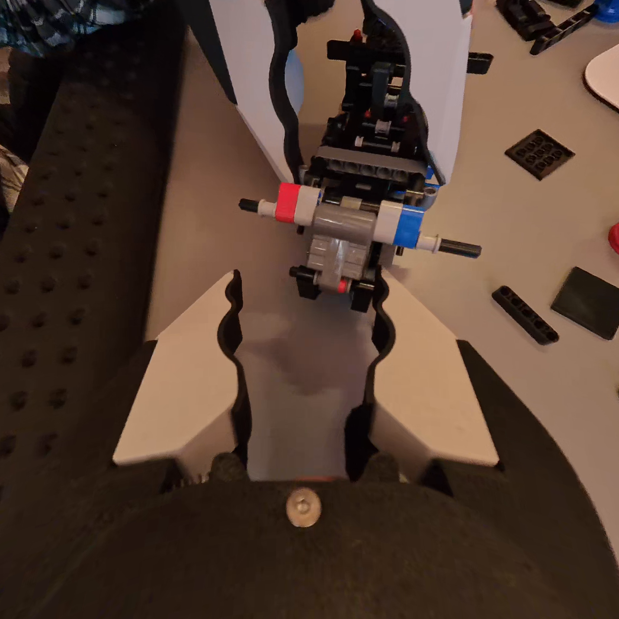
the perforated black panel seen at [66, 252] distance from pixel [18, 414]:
3.7 inches.
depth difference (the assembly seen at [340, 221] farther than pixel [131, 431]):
1.8 inches.
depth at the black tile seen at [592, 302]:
6.8 inches.
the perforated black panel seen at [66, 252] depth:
7.2 inches.
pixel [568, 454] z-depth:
6.0 inches.
